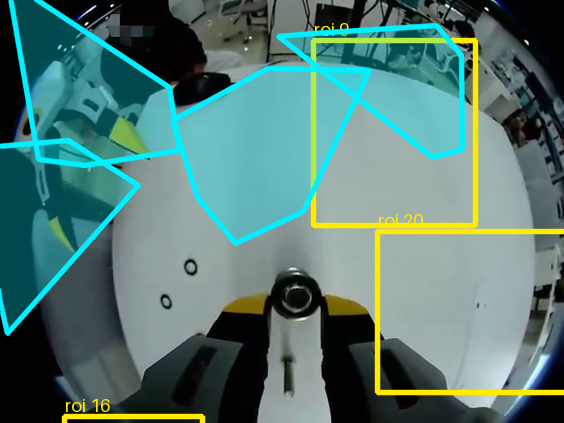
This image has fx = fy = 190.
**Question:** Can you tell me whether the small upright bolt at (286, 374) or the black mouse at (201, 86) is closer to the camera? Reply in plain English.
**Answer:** It's the small upright bolt.

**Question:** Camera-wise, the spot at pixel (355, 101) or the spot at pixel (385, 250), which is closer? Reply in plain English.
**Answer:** That's the spot at pixel (385, 250).

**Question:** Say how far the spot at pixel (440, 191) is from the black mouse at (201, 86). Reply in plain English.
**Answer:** Roughly 39.0 cm.

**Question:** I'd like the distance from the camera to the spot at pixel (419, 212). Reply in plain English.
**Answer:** It's about 19.8 cm away.

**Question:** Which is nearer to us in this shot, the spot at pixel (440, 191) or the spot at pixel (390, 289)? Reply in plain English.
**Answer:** the spot at pixel (390, 289)

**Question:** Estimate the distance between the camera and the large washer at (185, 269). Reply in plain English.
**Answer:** 18.3 cm from the camera.

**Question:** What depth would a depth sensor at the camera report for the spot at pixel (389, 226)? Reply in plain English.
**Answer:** The camera is 19.4 cm from the spot at pixel (389, 226).

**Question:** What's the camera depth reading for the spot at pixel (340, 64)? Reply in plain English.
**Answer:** Looks like 25.5 cm.

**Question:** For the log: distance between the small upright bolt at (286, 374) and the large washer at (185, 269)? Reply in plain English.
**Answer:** 15.7 cm

